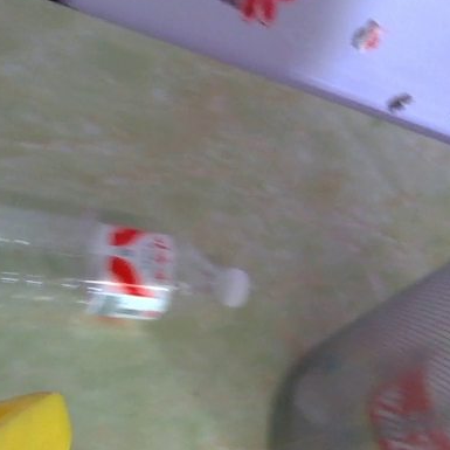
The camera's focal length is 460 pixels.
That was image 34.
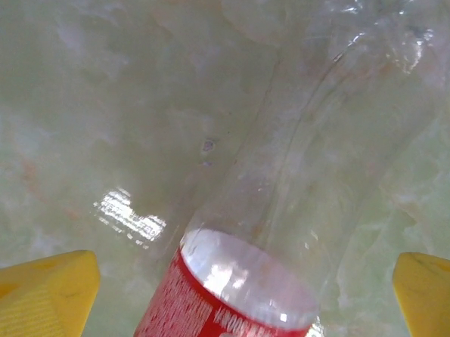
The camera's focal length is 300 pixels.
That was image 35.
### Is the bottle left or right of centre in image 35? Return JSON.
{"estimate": "right"}

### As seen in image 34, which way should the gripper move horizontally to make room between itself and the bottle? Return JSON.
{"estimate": "right"}

